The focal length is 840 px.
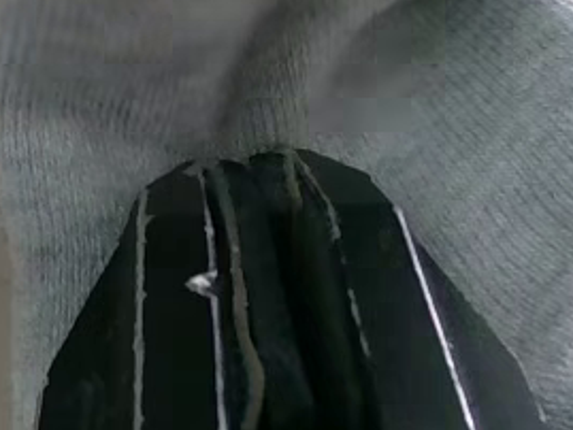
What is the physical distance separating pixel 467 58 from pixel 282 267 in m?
0.051

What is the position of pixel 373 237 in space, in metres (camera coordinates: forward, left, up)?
(0.075, -0.007, -0.002)

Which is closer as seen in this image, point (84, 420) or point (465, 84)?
point (84, 420)

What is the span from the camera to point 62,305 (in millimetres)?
92

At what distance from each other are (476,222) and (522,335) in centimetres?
1.4

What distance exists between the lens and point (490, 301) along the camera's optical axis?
0.098 metres

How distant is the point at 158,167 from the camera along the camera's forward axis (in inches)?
3.88

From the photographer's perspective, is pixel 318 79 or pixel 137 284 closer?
pixel 137 284

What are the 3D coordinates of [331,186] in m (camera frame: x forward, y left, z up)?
(0.083, -0.004, 0.003)

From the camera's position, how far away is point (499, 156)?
108 millimetres

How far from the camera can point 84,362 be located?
0.068 metres

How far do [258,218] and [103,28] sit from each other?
0.027 m

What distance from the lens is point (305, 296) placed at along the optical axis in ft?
0.236

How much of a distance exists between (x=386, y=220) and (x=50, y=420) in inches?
1.32

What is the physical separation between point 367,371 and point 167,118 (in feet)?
0.146

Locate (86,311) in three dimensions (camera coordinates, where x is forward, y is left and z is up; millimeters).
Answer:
(75, 18, -9)

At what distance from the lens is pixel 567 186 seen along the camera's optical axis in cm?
10.5

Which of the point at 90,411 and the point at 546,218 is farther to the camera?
the point at 546,218

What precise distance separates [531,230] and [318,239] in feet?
0.126

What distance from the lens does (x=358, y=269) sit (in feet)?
0.233

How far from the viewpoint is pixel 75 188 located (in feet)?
0.310
